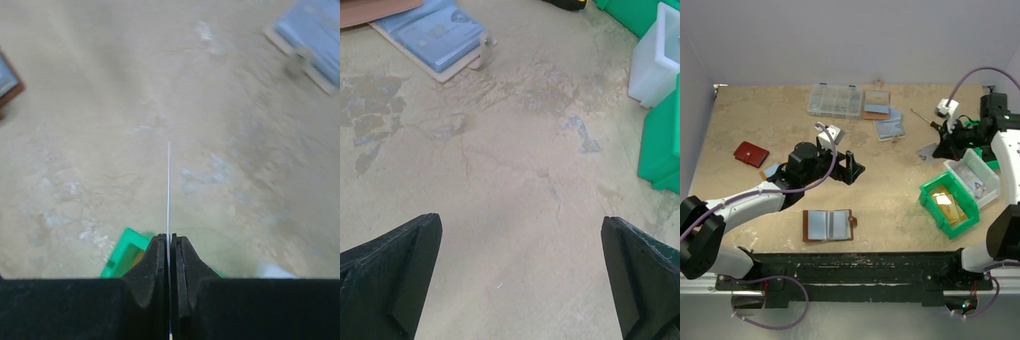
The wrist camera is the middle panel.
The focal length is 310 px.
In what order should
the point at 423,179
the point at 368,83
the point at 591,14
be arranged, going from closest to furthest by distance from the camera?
the point at 423,179, the point at 368,83, the point at 591,14

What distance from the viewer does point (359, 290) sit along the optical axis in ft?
0.274

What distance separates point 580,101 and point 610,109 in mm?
46

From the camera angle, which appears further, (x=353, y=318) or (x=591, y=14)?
(x=591, y=14)

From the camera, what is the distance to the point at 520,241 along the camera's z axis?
30.3 cm

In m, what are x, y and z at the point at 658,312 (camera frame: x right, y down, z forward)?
(0.041, 0.039, 0.080)

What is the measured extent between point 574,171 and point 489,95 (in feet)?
0.444

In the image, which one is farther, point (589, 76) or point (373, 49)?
point (589, 76)

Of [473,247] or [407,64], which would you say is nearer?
[473,247]

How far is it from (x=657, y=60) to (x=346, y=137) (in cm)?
35.0

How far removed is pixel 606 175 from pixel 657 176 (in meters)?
0.061

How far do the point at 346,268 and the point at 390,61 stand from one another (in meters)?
0.316

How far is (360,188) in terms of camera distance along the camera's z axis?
0.941 ft

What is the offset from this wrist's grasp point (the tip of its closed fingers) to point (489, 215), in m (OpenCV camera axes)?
(-0.025, 0.020, 0.158)

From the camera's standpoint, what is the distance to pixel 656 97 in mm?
399

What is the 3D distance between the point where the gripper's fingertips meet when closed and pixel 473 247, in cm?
15.5

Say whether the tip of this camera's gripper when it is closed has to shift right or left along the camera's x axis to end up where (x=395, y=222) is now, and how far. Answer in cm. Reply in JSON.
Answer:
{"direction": "left", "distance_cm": 10.8}

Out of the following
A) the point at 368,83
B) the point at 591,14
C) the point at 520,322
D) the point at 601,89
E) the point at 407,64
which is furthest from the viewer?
the point at 591,14

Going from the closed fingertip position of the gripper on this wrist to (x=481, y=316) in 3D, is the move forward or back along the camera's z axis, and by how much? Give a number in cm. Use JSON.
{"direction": "forward", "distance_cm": 12.0}

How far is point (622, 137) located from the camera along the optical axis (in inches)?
15.44

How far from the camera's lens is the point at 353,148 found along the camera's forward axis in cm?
30.0

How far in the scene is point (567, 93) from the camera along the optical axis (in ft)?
1.304

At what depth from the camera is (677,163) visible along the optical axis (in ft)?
1.036

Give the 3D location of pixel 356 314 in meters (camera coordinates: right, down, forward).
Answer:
(-0.040, 0.038, 0.082)

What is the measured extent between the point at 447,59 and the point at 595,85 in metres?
0.200

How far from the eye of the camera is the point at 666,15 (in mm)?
401

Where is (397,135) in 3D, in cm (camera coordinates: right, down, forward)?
(-11.2, -3.4, 31.6)
